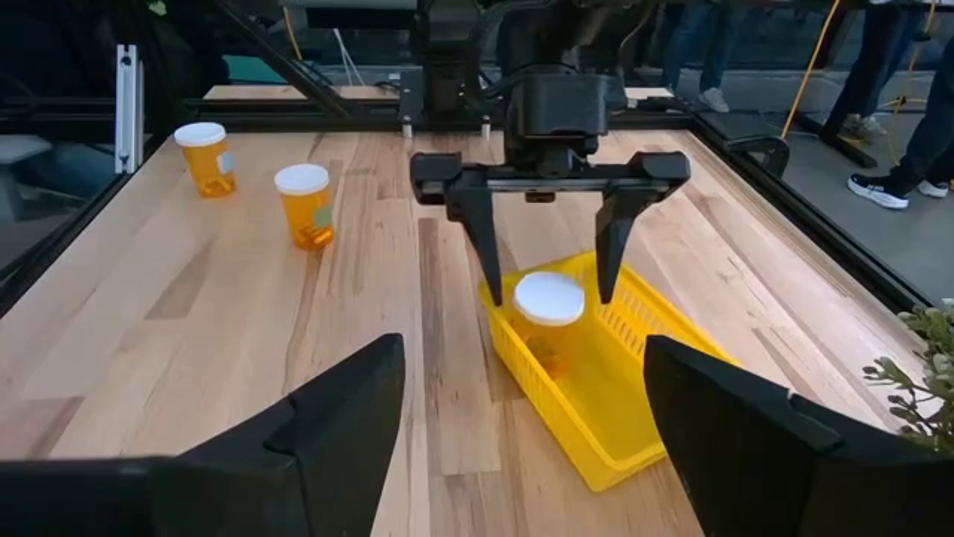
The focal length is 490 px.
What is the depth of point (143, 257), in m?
0.427
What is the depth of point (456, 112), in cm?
66.5
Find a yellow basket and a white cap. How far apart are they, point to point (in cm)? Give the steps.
Yellow basket: pixel (620, 445), depth ~ 30.5 cm
White cap: pixel (547, 293), depth ~ 31.3 cm
Gap in the image plane ~ 10.6 cm
Depth gap = 31.3 - 30.5 = 0.8 cm
Distance = sqrt(gap in the image plane**2 + depth gap**2) = sqrt(10.6**2 + 0.8**2) = 10.6 cm
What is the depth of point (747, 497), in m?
0.072
